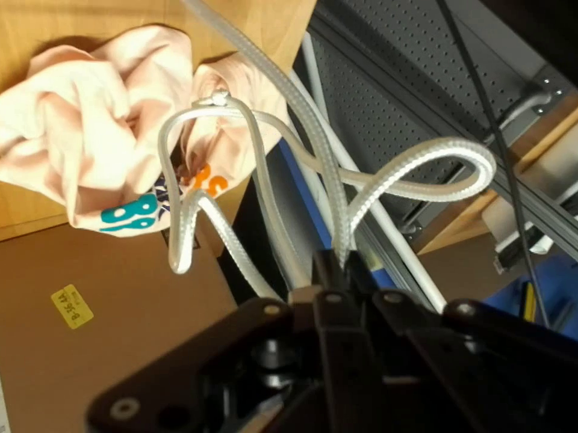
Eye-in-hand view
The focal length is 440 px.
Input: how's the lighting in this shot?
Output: it's uneven, with bright light on the left and deep shadows around the gripper.
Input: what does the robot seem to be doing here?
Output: it looks like it's holding or moving a pale, looped cord with its gripper.
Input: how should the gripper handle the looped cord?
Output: keep a firm hold on it and move slowly so the loops don't snag on anything nearby.
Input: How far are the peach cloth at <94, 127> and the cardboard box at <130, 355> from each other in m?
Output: 0.231
